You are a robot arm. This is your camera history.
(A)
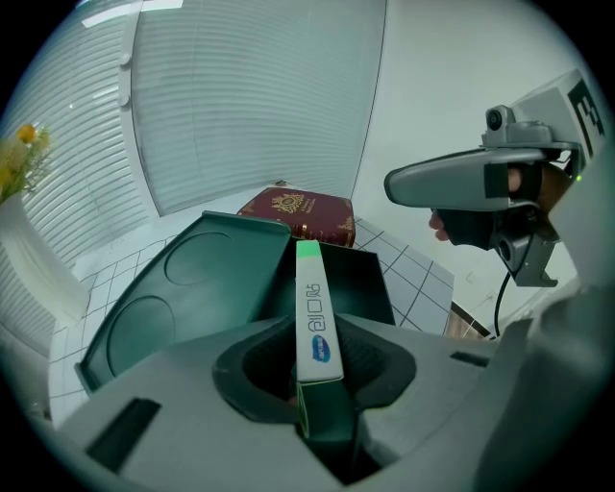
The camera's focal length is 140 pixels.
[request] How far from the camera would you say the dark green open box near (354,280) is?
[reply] I'd say 20.9 cm.
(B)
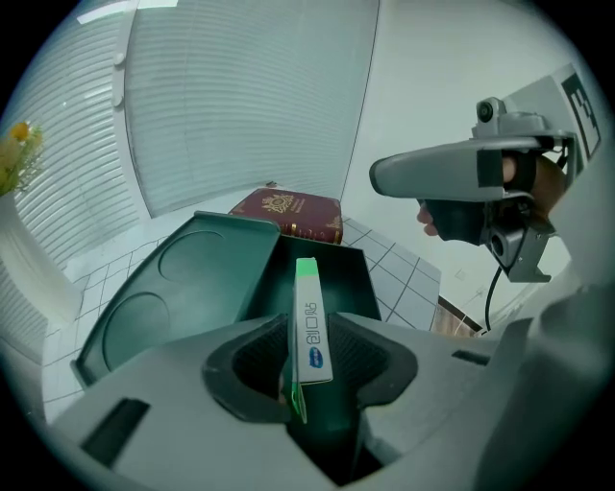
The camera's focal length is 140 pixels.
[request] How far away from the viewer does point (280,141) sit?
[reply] Somewhere near 50.4 cm.
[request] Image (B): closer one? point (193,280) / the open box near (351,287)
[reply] Point (193,280) is nearer the lens.
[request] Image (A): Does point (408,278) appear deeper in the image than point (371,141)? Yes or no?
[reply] no
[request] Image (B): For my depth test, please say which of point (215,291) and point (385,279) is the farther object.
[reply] Point (385,279) lies farther out.
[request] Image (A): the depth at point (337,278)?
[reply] The camera is 20.9 cm from point (337,278).
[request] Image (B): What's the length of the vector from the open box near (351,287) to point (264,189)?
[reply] My estimate is 31.3 cm.
